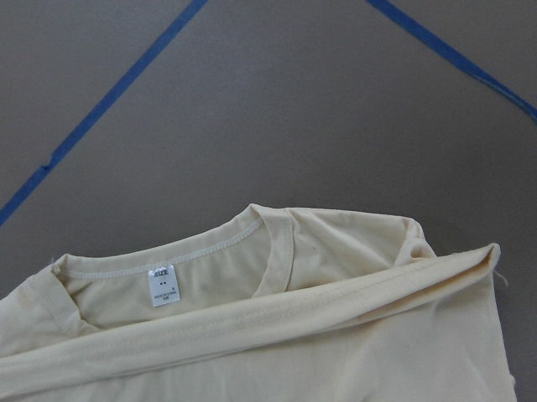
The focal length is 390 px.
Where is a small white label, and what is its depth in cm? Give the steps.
Pixel: (163, 280)
Opposite edges: (159, 267), (167, 303)
Span in the image = sqrt((167 - 159)^2 + (303 - 267)^2) = 37 px
True span: about 2.7 cm
Distance from the camera = focal length * true span / span in the image = 390 * 2.7 / 37 = 28.5 cm
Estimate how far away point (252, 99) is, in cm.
29.5
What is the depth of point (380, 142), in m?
0.278
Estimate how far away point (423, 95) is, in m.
0.279
